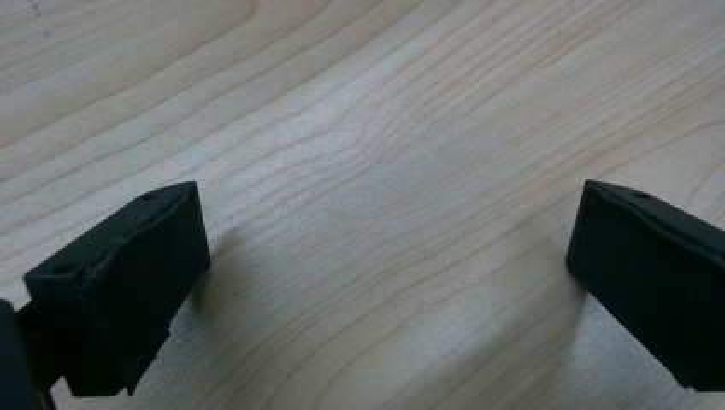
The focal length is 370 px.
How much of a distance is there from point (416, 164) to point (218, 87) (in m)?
0.07

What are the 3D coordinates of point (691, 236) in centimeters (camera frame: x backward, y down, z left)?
(-6.0, 0.5, -5.4)

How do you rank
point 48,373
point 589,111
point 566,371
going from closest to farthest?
point 48,373, point 566,371, point 589,111

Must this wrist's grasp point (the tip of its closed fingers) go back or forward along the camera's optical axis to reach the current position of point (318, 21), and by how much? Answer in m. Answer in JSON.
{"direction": "forward", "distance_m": 0.018}

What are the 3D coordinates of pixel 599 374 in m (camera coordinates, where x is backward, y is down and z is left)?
(-0.087, 0.040, -0.056)

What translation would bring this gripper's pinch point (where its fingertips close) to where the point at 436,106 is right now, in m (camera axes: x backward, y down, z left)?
(-0.005, -0.033, -0.013)

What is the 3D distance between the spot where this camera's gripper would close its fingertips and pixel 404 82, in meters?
0.04

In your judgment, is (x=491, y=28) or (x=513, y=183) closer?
(x=513, y=183)

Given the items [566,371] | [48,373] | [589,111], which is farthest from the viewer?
[589,111]

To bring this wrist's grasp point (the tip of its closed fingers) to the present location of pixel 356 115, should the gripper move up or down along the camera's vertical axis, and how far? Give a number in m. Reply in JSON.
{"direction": "up", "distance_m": 0.030}

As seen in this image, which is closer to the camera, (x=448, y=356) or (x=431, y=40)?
(x=448, y=356)

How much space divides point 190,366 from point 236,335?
0.01 metres

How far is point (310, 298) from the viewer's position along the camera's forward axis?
94 mm

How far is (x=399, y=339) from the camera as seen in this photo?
90 mm

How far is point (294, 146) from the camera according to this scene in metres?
0.11

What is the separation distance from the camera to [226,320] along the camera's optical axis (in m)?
0.09

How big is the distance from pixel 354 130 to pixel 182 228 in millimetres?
58

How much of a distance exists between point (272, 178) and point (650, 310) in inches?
3.61

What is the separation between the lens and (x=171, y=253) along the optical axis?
70 mm

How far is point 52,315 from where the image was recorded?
0.170ft

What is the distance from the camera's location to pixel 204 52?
12.4 cm

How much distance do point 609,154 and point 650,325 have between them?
61 mm

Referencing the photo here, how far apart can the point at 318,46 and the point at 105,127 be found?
71mm

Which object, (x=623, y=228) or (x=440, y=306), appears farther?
(x=440, y=306)

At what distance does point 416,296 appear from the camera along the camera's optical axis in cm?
9.4

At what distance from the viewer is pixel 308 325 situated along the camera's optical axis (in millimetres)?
91

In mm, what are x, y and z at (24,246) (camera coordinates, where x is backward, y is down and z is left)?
(-98, 11, 90)
